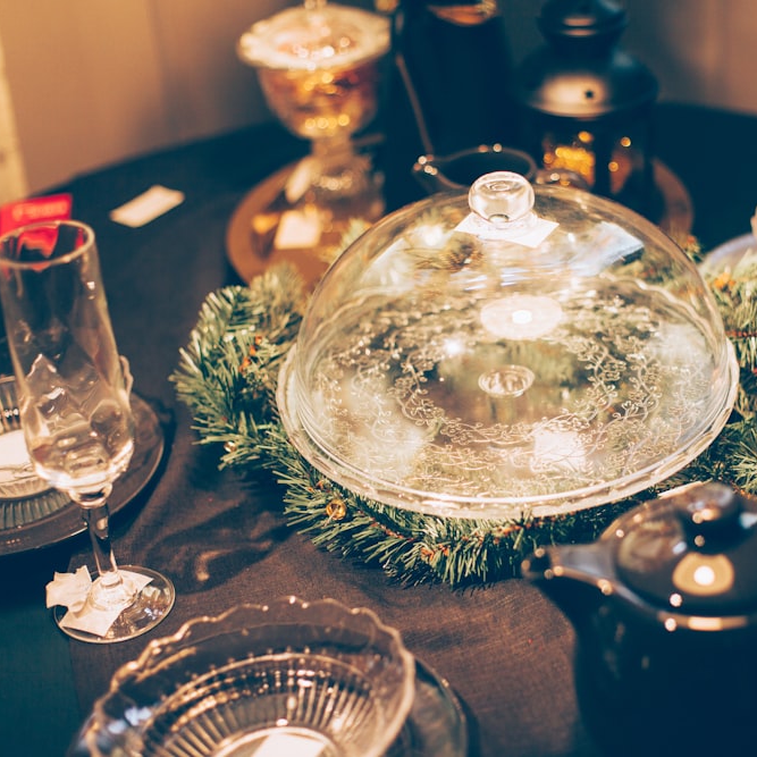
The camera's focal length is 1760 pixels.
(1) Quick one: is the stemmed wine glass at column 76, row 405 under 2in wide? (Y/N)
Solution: N
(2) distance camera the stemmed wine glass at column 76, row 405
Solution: 39.3in
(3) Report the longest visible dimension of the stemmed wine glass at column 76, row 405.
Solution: 9.4in
